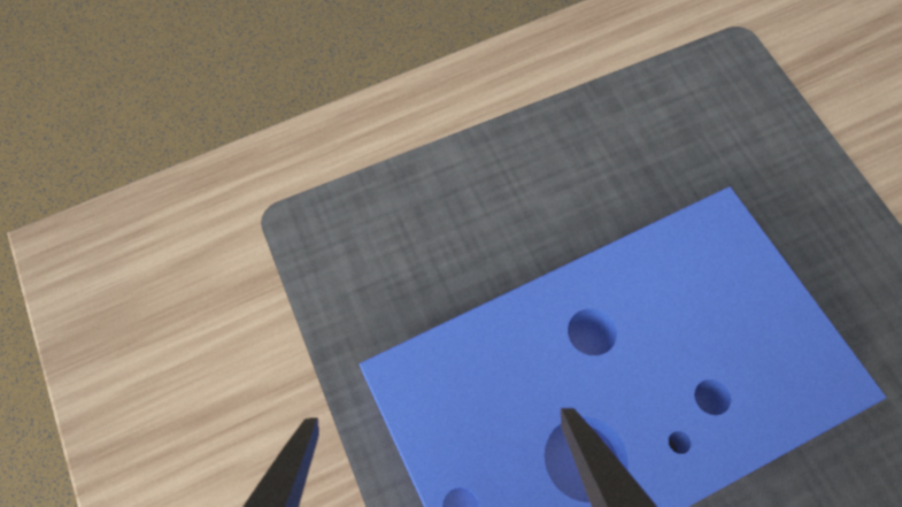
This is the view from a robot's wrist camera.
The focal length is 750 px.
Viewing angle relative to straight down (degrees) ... 22 degrees
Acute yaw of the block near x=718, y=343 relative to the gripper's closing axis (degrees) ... 24 degrees
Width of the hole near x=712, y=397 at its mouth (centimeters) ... 1.7 cm
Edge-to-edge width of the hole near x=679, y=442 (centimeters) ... 1.1 cm
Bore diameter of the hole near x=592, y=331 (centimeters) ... 2.4 cm
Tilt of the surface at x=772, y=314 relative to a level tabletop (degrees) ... 0 degrees
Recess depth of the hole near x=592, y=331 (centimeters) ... 2.1 cm
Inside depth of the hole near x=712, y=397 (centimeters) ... 2.0 cm
